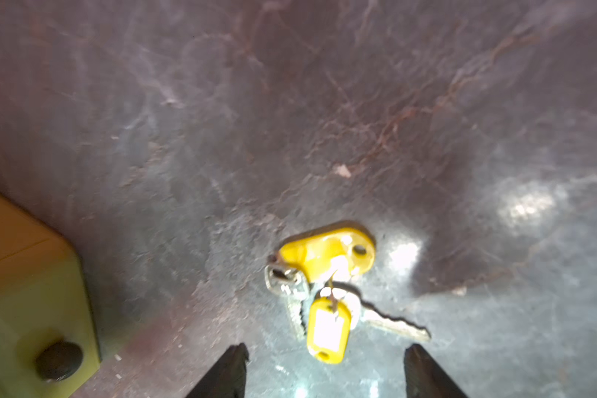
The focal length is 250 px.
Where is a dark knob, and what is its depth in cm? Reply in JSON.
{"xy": [58, 361], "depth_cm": 20.8}
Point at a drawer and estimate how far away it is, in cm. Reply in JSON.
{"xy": [27, 270], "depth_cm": 17.0}
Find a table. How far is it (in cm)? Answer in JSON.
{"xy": [471, 116], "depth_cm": 7.5}
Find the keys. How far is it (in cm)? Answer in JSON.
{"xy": [326, 301], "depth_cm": 12.4}
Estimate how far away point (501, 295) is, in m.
0.096
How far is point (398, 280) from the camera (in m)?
0.108
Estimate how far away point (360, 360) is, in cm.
13.9
